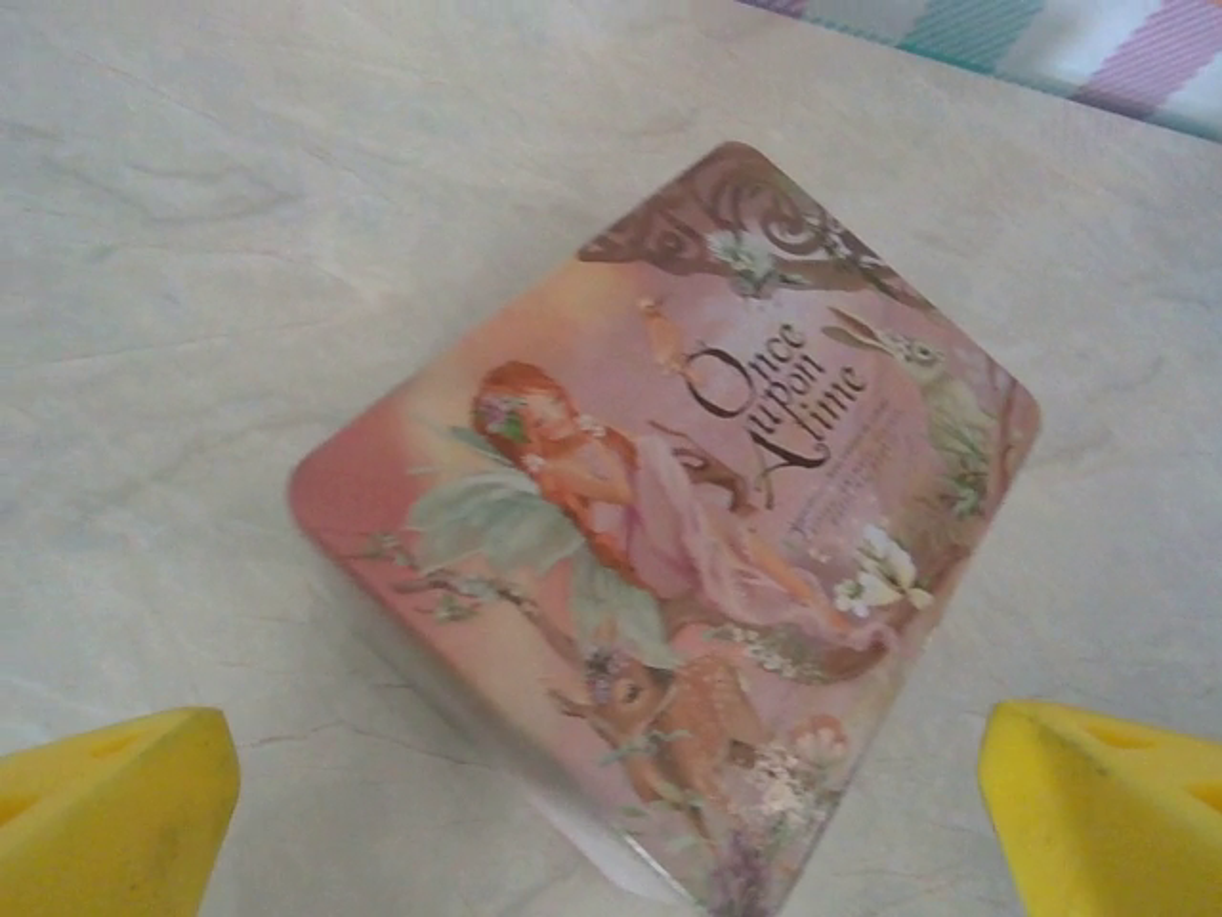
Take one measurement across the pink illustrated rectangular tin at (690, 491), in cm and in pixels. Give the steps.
Physical size ≈ 17.5 cm
Opposite edges: (499, 314), (897, 682)
Apparent size = sqrt((897 - 499)^2 + (682 - 314)^2) = 542 px
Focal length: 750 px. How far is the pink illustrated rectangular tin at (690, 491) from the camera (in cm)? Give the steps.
Depth = focal length * physical size / apparent size = 750 * 17.5 / 542 = 24.2 cm
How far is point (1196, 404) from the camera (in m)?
0.485
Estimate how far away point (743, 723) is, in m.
0.216
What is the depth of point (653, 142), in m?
0.429
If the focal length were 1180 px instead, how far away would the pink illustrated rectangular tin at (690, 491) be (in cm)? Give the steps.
Depth = focal length * physical size / apparent size = 1180 * 17.5 / 542 = 38.1 cm
